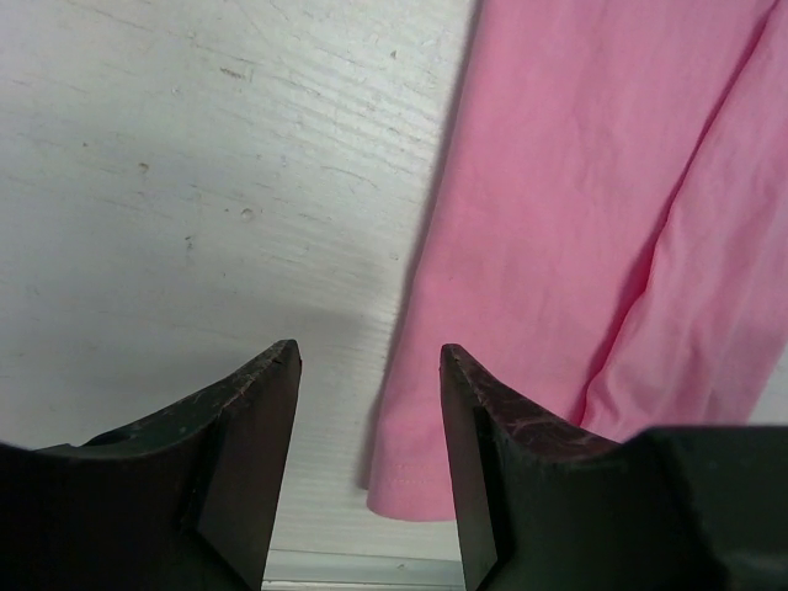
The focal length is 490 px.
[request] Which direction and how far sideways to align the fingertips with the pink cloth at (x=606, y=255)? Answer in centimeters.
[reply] 9.8 cm right
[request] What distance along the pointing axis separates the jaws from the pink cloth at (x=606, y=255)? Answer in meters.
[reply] 0.062 m
